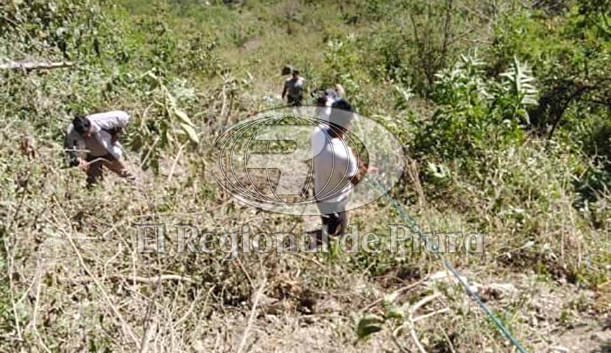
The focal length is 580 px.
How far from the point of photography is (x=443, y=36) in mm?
10156

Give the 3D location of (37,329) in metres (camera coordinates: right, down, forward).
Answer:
(-1.25, 0.72, 2.71)

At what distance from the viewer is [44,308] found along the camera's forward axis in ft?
9.27

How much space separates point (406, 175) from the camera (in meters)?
5.48

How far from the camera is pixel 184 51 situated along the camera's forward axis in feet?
31.1

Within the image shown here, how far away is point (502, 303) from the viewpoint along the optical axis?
11.5 feet

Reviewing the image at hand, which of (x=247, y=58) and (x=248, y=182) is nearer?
(x=248, y=182)

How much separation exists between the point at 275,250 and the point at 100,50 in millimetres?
5244

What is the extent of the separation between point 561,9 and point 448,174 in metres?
8.87

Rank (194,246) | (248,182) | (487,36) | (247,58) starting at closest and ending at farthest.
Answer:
(194,246) < (248,182) < (487,36) < (247,58)

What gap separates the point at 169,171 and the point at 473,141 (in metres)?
2.76

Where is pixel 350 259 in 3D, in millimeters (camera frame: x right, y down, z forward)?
(303, 560, 3908)

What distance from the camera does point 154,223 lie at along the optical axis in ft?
11.4

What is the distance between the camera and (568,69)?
7.01 meters

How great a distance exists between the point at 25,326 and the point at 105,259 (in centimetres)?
66

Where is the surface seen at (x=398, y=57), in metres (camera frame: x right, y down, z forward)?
(1.79, -2.29, 11.12)

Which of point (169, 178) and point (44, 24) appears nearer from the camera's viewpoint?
point (169, 178)

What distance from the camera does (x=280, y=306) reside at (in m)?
3.50

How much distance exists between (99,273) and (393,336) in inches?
66.8

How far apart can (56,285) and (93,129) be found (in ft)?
6.56

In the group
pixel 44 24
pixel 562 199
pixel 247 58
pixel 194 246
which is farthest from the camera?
pixel 247 58

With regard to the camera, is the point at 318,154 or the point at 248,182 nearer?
the point at 318,154

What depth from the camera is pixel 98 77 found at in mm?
6762
